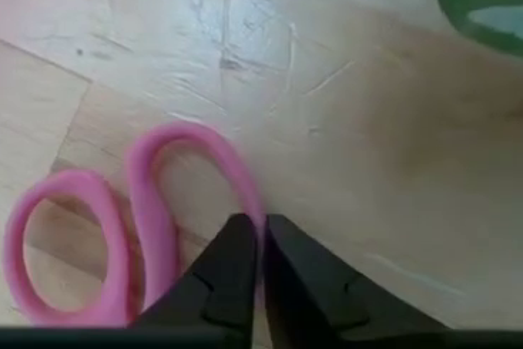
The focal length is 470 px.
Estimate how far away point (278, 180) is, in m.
0.109
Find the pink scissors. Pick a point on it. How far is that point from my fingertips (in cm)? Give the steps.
Where the fingertips would meet: at (260, 233), depth ≈ 10.9 cm
Pink scissors: at (80, 183), depth ≈ 10.9 cm
Forward = object depth - fingertip depth = 10.9 - 10.9 = 0.0 cm
Right of the fingertips ≈ -4.2 cm
Down from the fingertips ≈ -1.2 cm
Straight-line distance = √(forward² + right² + down²) = √(0.0² + (-4.2)² + (-1.2)²) = 4.4 cm
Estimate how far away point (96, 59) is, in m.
0.114
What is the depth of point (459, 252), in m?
0.106
